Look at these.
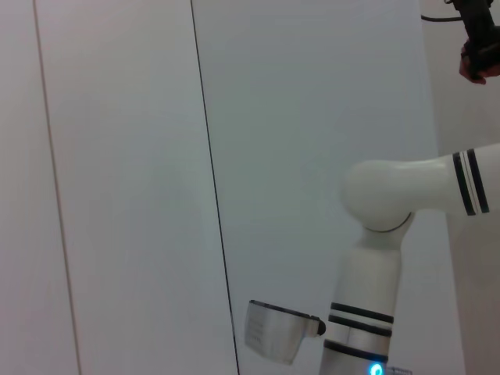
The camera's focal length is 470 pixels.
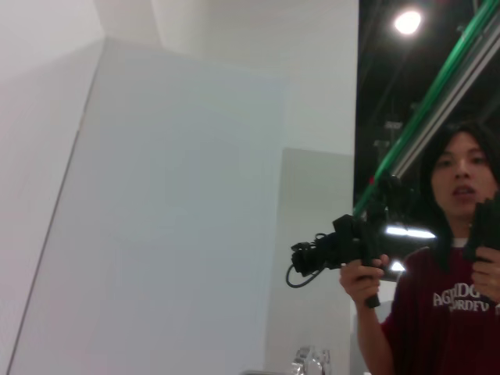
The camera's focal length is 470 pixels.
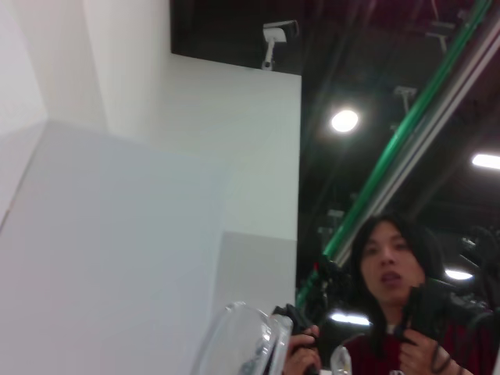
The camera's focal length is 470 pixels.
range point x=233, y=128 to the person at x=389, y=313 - 163cm
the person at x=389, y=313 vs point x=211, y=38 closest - the person at x=389, y=313
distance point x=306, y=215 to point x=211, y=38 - 317cm
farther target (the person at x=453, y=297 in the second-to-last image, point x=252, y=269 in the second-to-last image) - the person at x=453, y=297 in the second-to-last image
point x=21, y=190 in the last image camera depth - 90cm
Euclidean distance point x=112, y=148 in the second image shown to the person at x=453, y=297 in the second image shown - 76cm
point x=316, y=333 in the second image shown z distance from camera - 187cm
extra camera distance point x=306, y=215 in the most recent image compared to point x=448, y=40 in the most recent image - 201cm
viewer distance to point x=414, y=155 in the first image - 81cm
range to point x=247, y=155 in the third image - 249cm
